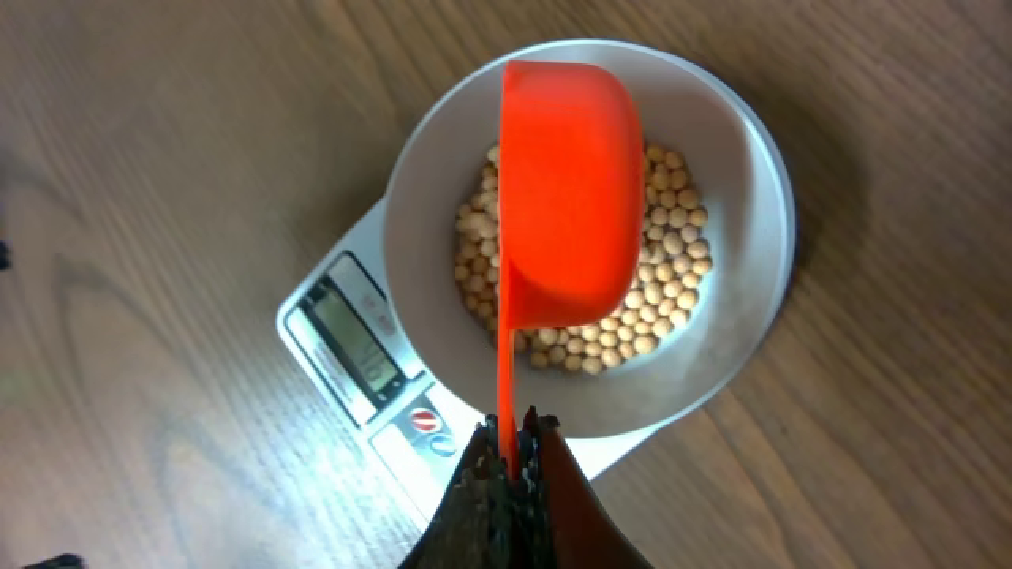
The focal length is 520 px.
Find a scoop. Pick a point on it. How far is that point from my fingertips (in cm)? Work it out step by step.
Where the fingertips would meet: pixel (500, 470), depth ~ 9.5 cm
Scoop: pixel (571, 133), depth ~ 9.6 cm
Forward = object depth - fingertip depth = 9.6 - 9.5 = 0.1 cm
Right of the fingertips ~ 1.3 cm
Down from the fingertips ~ -6.2 cm
Straight-line distance = sqrt(forward**2 + right**2 + down**2) = sqrt(0.1**2 + 1.3**2 + (-6.2)**2) = 6.3 cm
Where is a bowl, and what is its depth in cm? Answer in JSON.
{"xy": [698, 117], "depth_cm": 15.2}
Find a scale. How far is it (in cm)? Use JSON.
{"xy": [345, 340], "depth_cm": 24.1}
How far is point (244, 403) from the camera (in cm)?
27.6
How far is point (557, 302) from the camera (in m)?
0.096
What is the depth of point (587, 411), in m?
0.164
